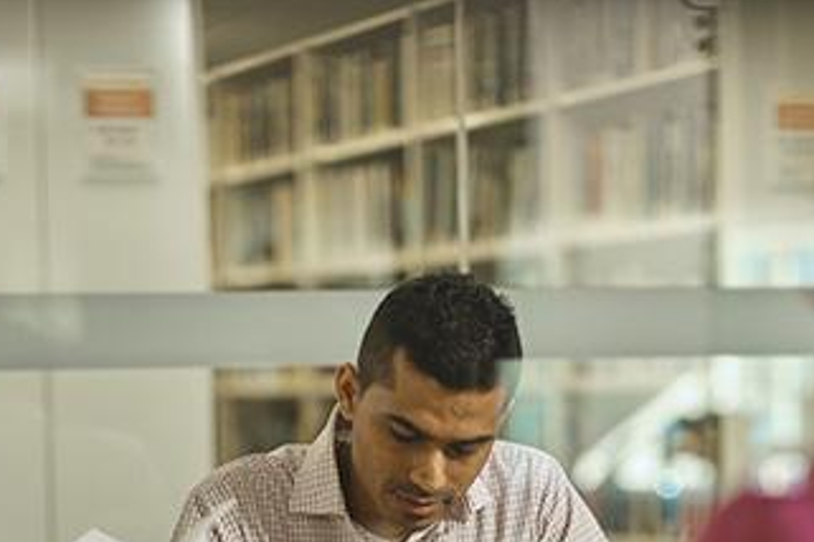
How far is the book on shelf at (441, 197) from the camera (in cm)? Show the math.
Endpoints: (439, 140), (439, 242)
Physical size ≈ 17.6 cm
Size in pixels = 242 - 140 = 102 px
Focal length ≈ 2280 px
Depth = focal length * physical size / size in pixels = 2280 * 17.6 / 102 = 393.4 cm
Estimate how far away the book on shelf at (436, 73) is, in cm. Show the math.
Endpoints: (436, 19), (436, 118)
Physical size ≈ 16.1 cm
Size in pixels = 118 - 19 = 99 px
Depth = focal length * physical size / size in pixels = 2280 * 16.1 / 99 = 370.8 cm
